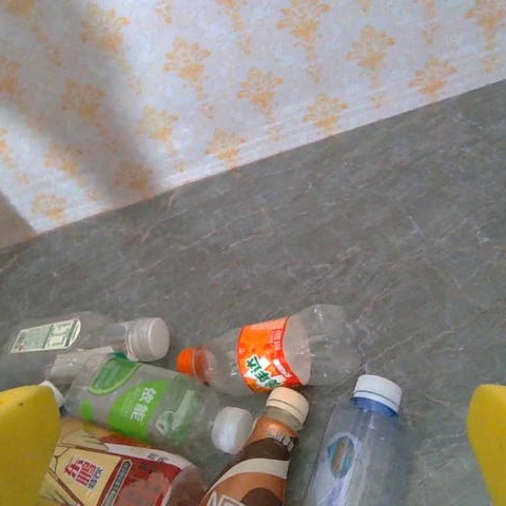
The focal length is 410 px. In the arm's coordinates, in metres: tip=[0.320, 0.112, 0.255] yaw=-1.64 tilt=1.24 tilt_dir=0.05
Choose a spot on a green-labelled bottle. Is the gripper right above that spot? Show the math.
Green-labelled bottle: at (147, 405)
Where the gripper would land: below the image
Error right in the image ≈ -0.157 m
Error up in the image ≈ 0.093 m
Image right, in the arm's axes = (cos(yaw), sin(yaw)) = (cos(-1.64), sin(-1.64)) = (-0.069, -0.998)
Image up, in the arm's axes = (-sin(yaw), cos(yaw)) = (0.998, -0.069)
Move = error right × image right + error up × image up = -0.157 × (-0.069, -0.998) + 0.093 × (0.998, -0.069) = (0.104, 0.150) m
Goal = tip + move = (0.320, 0.112) + (0.104, 0.150) = (0.424, 0.262) m
Distance to move = √(0.104² + 0.150²) = 0.183 m
Lined up (within 0.02 m)? 0.183 ≥ 0.02, so no
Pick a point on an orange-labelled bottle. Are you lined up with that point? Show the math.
Orange-labelled bottle: at (278, 353)
Where the gripper would land: below the image
Error right in the image ≈ -0.050 m
Error up in the image ≈ 0.119 m
Image right, in the arm's axes = (cos(yaw), sin(yaw)) = (cos(-1.64), sin(-1.64)) = (-0.069, -0.998)
Image up, in the arm's axes = (-sin(yaw), cos(yaw)) = (0.998, -0.069)
Move = error right × image right + error up × image up = -0.050 × (-0.069, -0.998) + 0.119 × (0.998, -0.069) = (0.122, 0.042) m
Goal = tip + move = (0.320, 0.112) + (0.122, 0.042) = (0.442, 0.154) m
Distance to move = √(0.122² + 0.042²) = 0.129 m
Lined up (within 0.02 m)? 0.129 ≥ 0.02, so no
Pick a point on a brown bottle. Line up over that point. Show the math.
Brown bottle: at (263, 459)
Where the gripper would land: below the image
Error right in the image ≈ -0.069 m
Error up in the image ≈ 0.050 m
Image right, in the arm's axes = (cos(yaw), sin(yaw)) = (cos(-1.64), sin(-1.64)) = (-0.069, -0.998)
Image up, in the arm's axes = (-sin(yaw), cos(yaw)) = (0.998, -0.069)
Move = error right × image right + error up × image up = -0.069 × (-0.069, -0.998) + 0.050 × (0.998, -0.069) = (0.055, 0.065) m
Goal = tip + move = (0.320, 0.112) + (0.055, 0.065) = (0.375, 0.177) m
Distance to move = √(0.055² + 0.065²) = 0.085 m
Lined up to begin with (within 0.02 m)? 0.085 ≥ 0.02, so no
